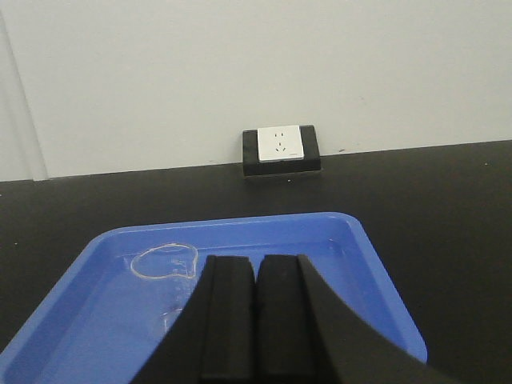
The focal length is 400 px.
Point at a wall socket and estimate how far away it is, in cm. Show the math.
Location: (281, 143)
Edge pixels: (258, 145), (302, 141)
Size in pixels = sqrt((302 - 258)**2 + (145 - 141)**2) = 44 px
Actual size ~ 8.6 cm
Depth = focal length * actual size / size in pixels = 400 * 8.6 / 44 = 78.2 cm
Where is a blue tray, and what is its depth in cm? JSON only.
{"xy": [240, 224], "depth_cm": 50.1}
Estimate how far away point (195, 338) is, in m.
0.078
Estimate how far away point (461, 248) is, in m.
0.467
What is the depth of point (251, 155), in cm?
76.5
